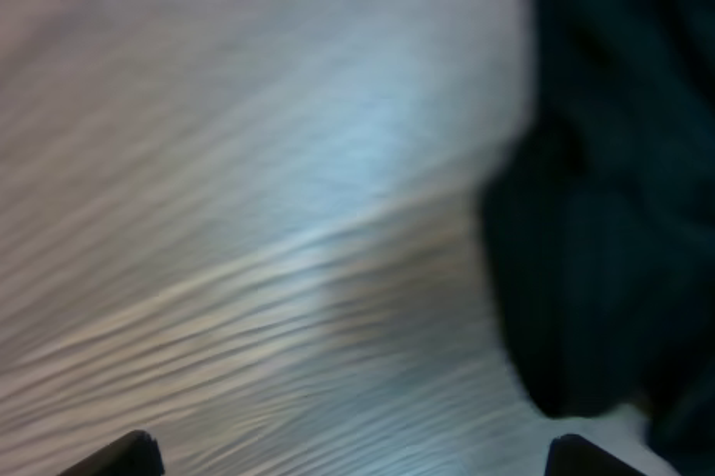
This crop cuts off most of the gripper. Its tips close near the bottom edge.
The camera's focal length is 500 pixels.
After a 200 mm push forward along its pointing axis, is the end effector still shy of the black garment at (670, 271)?
[A] Yes
[B] No
[B] No
How far does the black garment at (670, 271) sit to either side of the jaws?
[A] right by 120 mm
[B] left by 120 mm
[A] right by 120 mm
